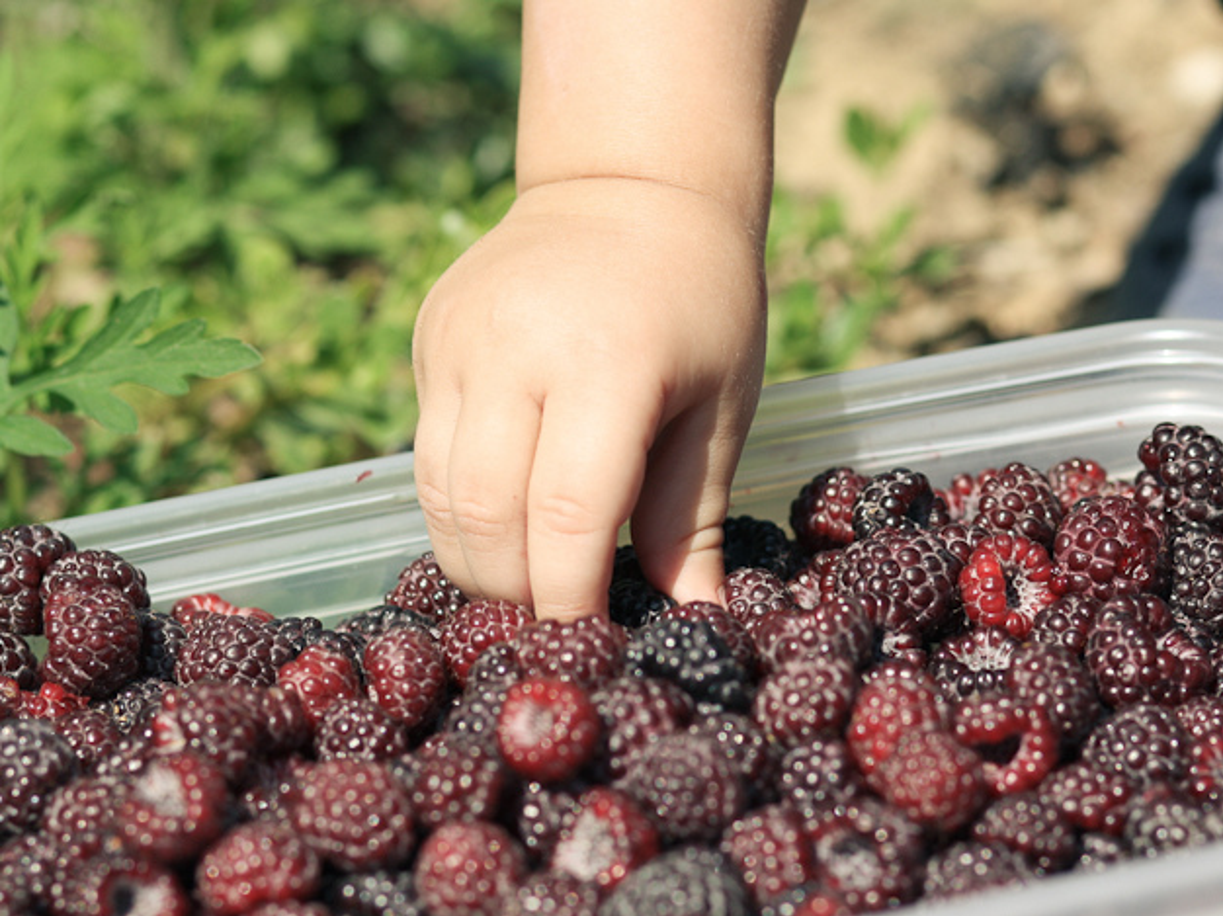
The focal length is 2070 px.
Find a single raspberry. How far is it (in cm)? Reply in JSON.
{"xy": [676, 897], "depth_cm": 23.8}
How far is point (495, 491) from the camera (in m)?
0.269
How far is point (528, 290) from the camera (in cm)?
27.5
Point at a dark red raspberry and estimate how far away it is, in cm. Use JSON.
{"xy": [903, 579], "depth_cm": 28.2}
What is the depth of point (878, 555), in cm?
28.5
